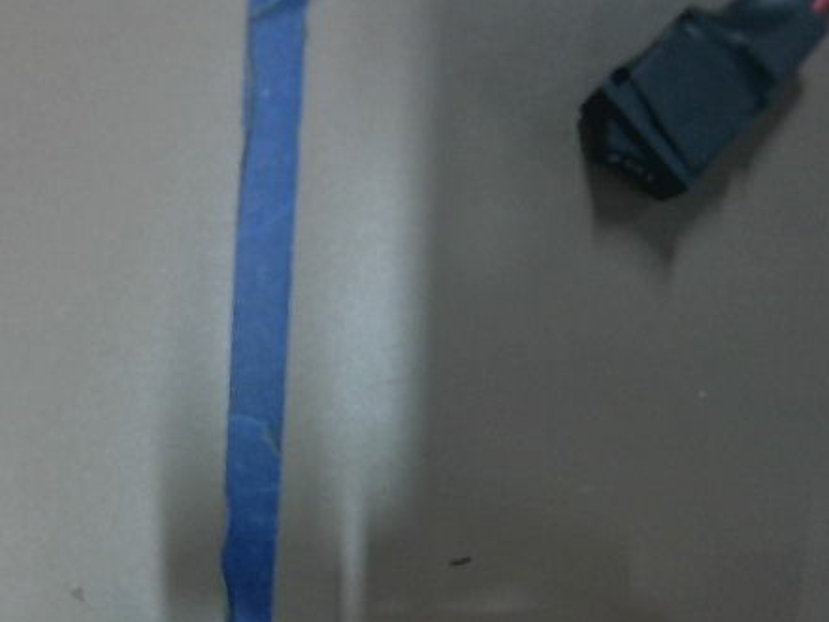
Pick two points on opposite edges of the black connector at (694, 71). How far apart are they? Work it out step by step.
Actual size ≈ 1.9 cm
Opposite edges: (660, 37), (747, 124)
Size in pixels = √((747 − 660)² + (124 − 37)²) = 123 px
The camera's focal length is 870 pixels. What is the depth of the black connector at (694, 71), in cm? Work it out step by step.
Depth = focal length × actual size ÷ size in pixels = 870 × 1.9 ÷ 123 = 13.4 cm
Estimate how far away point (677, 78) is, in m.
0.133
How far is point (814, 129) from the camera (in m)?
0.149
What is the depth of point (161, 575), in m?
0.162
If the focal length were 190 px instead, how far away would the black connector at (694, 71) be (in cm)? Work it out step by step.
Depth = focal length × actual size ÷ size in pixels = 190 × 1.9 ÷ 123 = 2.9 cm
